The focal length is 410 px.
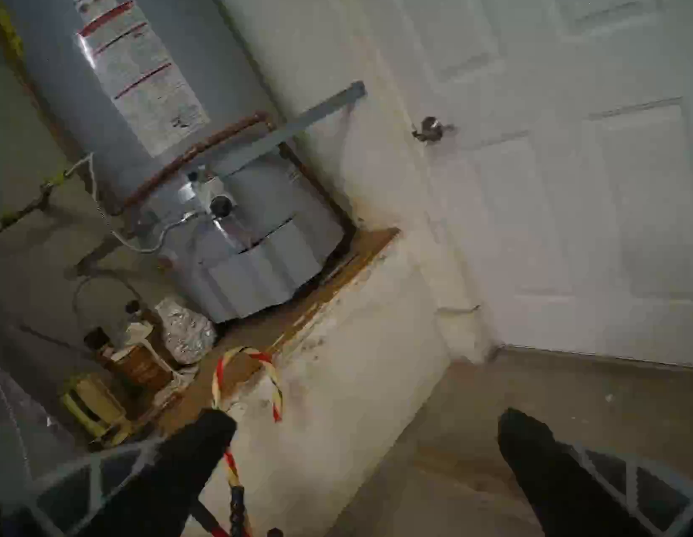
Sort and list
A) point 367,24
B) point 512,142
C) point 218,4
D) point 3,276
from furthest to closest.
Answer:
point 218,4, point 3,276, point 367,24, point 512,142

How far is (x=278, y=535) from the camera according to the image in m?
0.61

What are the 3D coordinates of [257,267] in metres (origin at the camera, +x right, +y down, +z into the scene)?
(-0.252, -0.010, 1.172)

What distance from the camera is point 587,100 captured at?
0.87 meters

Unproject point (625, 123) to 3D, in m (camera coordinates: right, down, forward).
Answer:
(0.603, -0.329, 0.834)

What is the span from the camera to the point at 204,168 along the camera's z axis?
1090 mm

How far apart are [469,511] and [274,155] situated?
116.3cm

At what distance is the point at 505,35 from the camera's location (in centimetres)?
90.7

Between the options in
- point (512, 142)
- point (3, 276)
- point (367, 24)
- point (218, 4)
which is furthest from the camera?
point (218, 4)

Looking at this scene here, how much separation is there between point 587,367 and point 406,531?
0.79 m

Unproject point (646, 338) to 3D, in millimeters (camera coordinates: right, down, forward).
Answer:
(878, 188, 1083)

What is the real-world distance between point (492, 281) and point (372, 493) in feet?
2.66

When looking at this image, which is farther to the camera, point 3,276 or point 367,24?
point 3,276

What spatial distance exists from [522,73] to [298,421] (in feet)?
3.44

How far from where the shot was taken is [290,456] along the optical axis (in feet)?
3.54

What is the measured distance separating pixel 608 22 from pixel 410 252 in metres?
0.87

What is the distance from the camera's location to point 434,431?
134.2cm

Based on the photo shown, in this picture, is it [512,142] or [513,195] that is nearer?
[512,142]

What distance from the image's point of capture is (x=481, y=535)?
94.7 cm

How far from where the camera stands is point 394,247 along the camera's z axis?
1.39 m

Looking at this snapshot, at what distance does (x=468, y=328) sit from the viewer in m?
1.47

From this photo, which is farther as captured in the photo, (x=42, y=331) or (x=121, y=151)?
(x=42, y=331)

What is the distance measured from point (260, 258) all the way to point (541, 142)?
79.3cm
